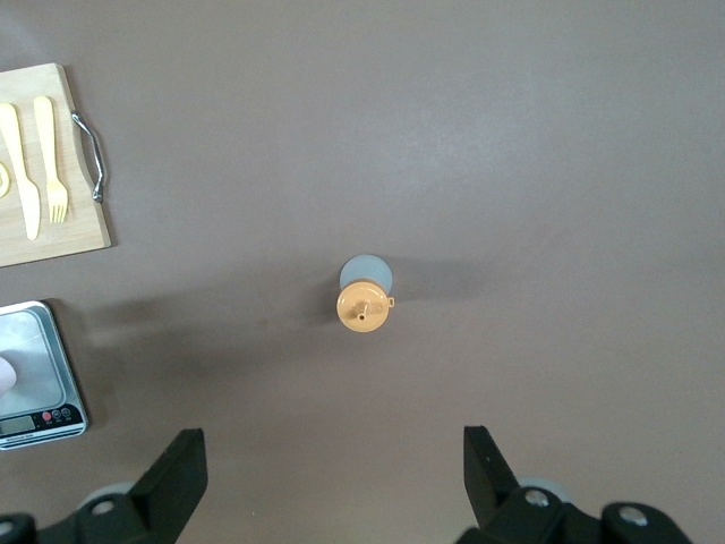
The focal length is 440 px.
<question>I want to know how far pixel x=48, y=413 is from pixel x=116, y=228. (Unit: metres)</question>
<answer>0.284 meters</answer>
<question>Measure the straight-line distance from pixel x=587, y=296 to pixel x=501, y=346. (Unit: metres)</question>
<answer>0.135 meters</answer>
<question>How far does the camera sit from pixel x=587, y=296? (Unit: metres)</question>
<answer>0.599 meters</answer>
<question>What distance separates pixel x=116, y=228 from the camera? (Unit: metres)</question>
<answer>0.599 meters</answer>
